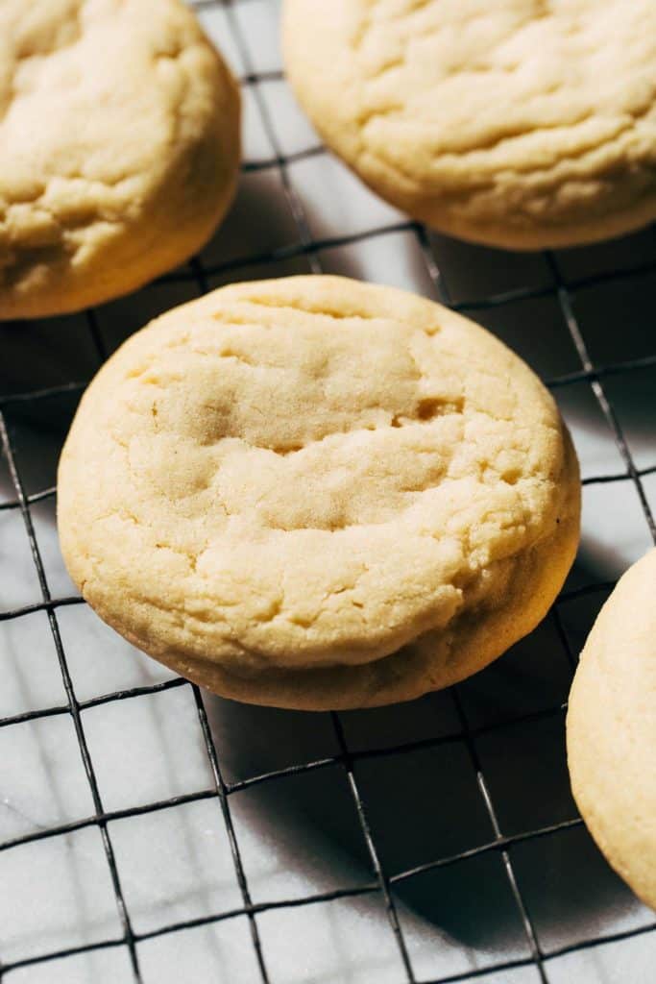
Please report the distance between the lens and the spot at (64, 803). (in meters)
It's 0.320 m away.
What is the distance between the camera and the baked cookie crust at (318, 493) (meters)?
The depth is 0.297 m.
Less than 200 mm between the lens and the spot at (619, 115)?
no
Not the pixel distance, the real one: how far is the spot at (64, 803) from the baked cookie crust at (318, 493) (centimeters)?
I get 6.9 cm.
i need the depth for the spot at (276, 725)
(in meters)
About 0.323 m from the camera.
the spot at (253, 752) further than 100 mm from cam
yes
